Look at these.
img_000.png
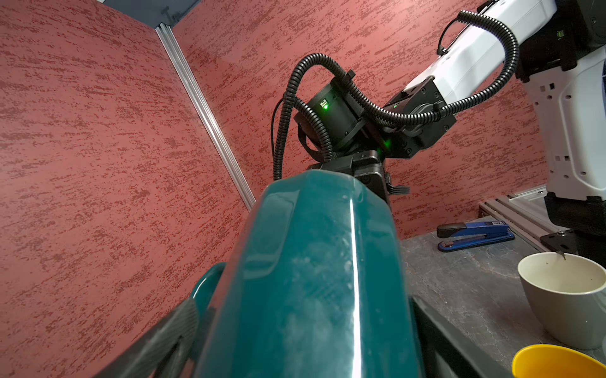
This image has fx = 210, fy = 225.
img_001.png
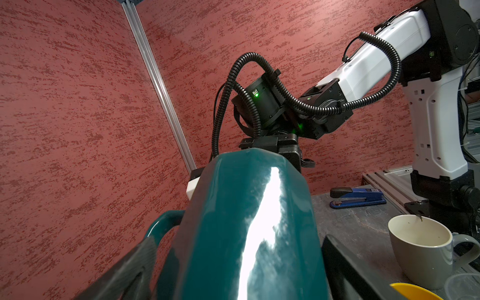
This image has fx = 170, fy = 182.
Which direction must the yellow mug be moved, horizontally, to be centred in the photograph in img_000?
left
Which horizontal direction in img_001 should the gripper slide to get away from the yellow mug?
left
